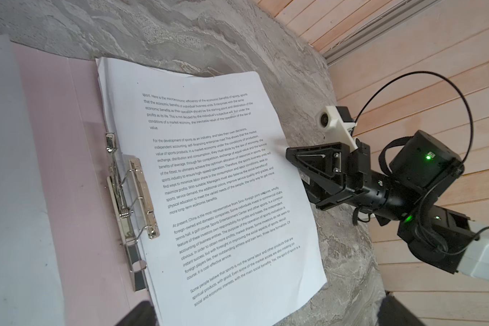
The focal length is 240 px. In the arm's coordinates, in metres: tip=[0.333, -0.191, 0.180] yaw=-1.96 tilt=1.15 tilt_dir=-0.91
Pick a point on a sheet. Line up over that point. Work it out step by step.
Sheet: at (236, 270)
Spot straight below the gripper: (109, 306)
Error right in the picture: about 0.130 m
Error up in the picture: about 0.033 m
Picture right, in the arm's axes = (cos(yaw), sin(yaw)) = (cos(-1.96), sin(-1.96)) = (-0.379, -0.925)
Picture up, in the arm's axes = (-sin(yaw), cos(yaw)) = (0.925, -0.379)
Move = error right * picture right + error up * picture up = 0.130 * (-0.379, -0.925) + 0.033 * (0.925, -0.379) = (-0.019, -0.133) m
Target = tip + move = (0.333, -0.191) + (-0.019, -0.133) = (0.314, -0.324) m
Length of the move = sqrt((-0.019)^2 + (-0.133)^2) = 0.134 m
Lined up before moving (within 0.02 m)? 0.134 >= 0.02, so no
